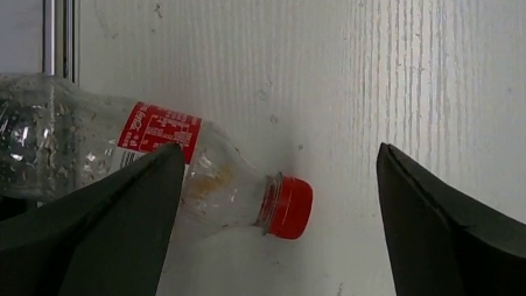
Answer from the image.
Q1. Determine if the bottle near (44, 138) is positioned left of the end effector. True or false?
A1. true

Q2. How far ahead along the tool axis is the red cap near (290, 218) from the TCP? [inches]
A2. 0.5 in

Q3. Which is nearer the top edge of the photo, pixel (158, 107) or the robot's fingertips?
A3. pixel (158, 107)

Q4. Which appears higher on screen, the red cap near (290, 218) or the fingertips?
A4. the fingertips

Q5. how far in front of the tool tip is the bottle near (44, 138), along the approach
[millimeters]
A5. 30 mm

